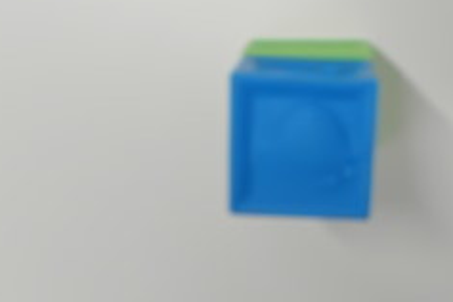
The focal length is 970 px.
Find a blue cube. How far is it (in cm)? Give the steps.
Position in the image: (301, 111)
Edge pixels: (232, 133), (375, 139)
Span in pixels = sqrt((375 - 232)^2 + (139 - 133)^2) = 143 px
Actual span: about 5.3 cm
Depth = focal length * actual span / span in pixels = 970 * 5.3 / 143 = 36.0 cm
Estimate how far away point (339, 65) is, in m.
0.388
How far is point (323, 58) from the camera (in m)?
0.401
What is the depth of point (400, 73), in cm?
45.3
